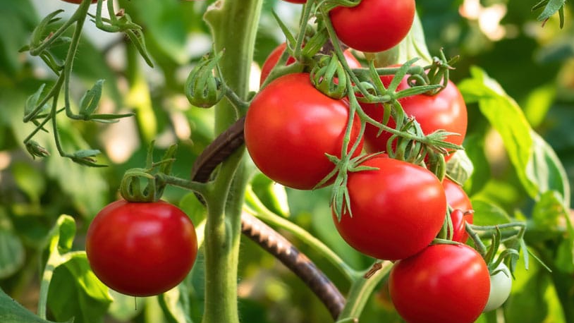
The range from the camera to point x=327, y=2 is fifty-two centimetres.
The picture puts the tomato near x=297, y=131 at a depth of fifty-two centimetres.
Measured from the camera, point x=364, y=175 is fifty-two centimetres away.
